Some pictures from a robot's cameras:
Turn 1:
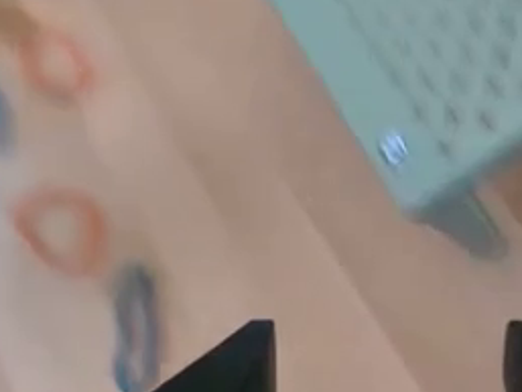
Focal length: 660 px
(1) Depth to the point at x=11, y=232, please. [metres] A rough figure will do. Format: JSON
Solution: {"result_m": 0.48}
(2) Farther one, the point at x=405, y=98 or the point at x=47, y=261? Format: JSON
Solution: {"result": "point at x=47, y=261"}
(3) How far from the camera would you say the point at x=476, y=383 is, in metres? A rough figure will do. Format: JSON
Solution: {"result_m": 0.32}
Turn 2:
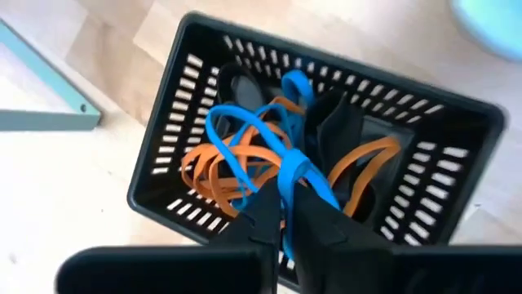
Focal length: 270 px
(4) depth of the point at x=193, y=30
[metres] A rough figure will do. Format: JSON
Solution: {"result_m": 0.14}
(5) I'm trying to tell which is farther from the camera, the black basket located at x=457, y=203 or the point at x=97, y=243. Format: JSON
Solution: {"result": "point at x=97, y=243"}
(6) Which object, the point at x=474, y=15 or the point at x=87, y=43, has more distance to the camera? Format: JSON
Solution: {"result": "point at x=87, y=43"}
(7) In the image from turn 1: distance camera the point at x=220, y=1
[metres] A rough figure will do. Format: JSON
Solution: {"result_m": 0.45}
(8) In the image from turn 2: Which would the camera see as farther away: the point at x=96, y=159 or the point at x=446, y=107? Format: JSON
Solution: {"result": "point at x=96, y=159"}
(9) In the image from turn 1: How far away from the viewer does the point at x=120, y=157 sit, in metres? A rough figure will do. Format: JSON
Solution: {"result_m": 0.46}
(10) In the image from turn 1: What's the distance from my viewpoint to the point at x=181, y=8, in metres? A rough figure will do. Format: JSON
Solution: {"result_m": 0.46}
